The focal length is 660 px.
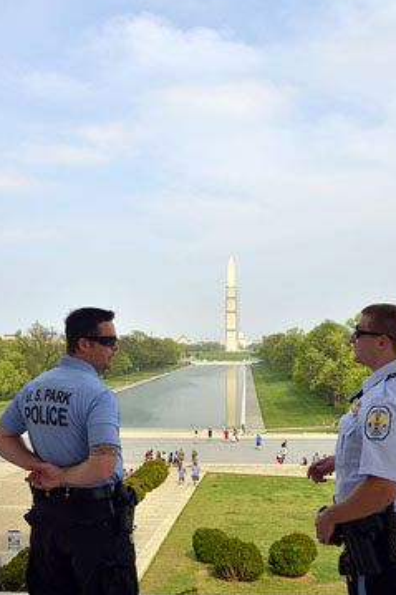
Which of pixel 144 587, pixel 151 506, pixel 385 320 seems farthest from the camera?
pixel 151 506

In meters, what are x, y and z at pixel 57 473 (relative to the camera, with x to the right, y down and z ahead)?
(-0.50, 0.63, 2.35)

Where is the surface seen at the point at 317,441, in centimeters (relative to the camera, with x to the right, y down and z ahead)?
(625, 757, 3424)

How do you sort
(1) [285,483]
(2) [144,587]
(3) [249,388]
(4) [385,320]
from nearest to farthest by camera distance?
1. (4) [385,320]
2. (2) [144,587]
3. (1) [285,483]
4. (3) [249,388]

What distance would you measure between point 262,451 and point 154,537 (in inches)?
678

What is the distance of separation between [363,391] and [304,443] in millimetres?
32493

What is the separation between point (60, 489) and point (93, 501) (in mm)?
137

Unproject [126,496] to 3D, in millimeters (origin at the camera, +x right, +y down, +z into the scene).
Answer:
(-269, 755, 2488)

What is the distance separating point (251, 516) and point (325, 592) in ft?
23.3

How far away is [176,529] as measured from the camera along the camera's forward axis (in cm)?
1526

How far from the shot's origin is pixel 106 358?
2.62m

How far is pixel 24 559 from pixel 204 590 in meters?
2.85

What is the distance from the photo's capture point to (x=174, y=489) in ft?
68.9

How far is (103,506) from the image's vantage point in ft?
7.90

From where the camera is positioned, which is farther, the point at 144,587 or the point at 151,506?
the point at 151,506

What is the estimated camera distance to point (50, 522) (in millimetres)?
2422

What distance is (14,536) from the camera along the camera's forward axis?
1226cm

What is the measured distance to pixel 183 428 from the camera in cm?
4070

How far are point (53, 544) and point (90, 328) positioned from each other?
817mm

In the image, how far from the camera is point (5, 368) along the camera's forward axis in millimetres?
50626

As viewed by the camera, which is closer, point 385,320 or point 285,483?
point 385,320

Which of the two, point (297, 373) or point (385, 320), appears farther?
point (297, 373)

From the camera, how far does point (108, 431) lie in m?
2.40
